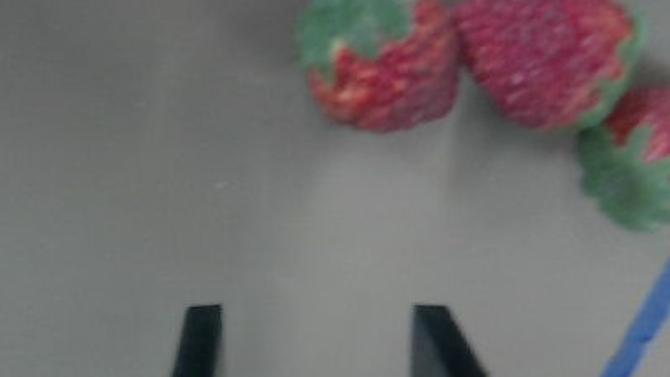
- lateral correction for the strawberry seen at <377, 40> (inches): 0.4 to the right
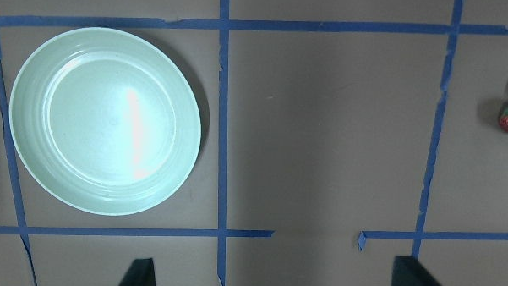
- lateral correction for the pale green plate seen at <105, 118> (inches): 6.7 to the left
